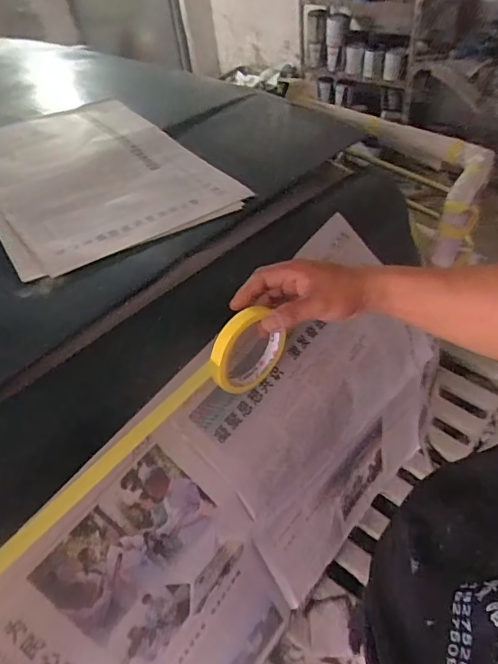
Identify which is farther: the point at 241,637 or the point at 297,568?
the point at 297,568

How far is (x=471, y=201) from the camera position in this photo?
0.747 m

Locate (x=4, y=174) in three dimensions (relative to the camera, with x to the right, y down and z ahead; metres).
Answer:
(-0.321, -0.207, 0.636)

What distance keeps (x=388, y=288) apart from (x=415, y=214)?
26.73 inches

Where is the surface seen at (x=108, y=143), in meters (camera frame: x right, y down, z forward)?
(-0.208, -0.278, 0.716)

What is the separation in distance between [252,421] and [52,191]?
395mm

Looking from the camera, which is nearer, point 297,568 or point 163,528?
point 163,528

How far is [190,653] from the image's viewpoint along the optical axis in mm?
528

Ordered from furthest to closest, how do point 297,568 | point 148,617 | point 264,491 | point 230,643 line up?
point 297,568 > point 230,643 > point 264,491 > point 148,617

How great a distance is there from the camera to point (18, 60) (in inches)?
50.15

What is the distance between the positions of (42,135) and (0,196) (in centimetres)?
21.1

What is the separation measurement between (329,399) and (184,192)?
327mm

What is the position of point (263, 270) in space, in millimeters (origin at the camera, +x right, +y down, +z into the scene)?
(15, -62, 485)

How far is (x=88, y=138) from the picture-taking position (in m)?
0.733

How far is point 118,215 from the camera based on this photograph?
0.589 meters

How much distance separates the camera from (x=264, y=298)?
0.501m

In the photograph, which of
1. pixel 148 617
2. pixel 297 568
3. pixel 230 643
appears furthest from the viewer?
pixel 297 568

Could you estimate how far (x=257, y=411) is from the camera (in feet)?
1.718

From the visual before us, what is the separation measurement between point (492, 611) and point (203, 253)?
43.3 cm

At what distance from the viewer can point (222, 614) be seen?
0.564 m

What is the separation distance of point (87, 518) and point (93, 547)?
0.084 feet

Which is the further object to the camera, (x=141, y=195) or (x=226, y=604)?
(x=141, y=195)

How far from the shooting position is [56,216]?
577 mm
